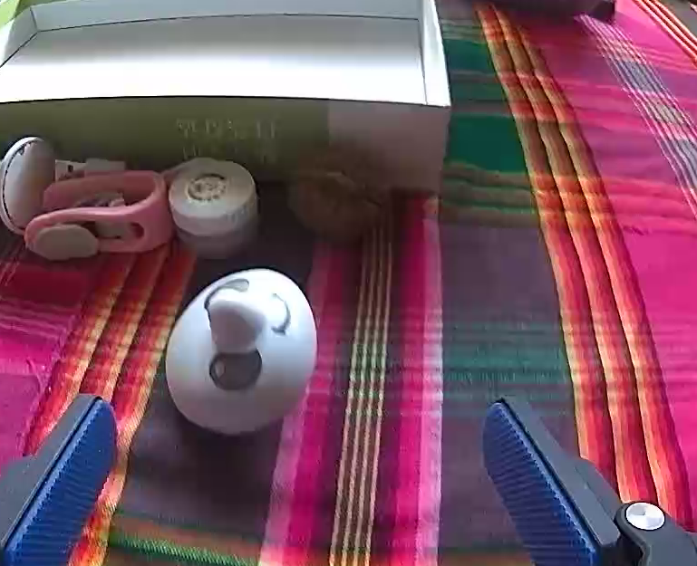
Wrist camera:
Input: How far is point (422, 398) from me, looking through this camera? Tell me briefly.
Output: 14.0 centimeters.
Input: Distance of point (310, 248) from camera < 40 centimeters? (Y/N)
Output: Y
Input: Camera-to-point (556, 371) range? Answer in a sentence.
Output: I'd say 14.5 centimeters.
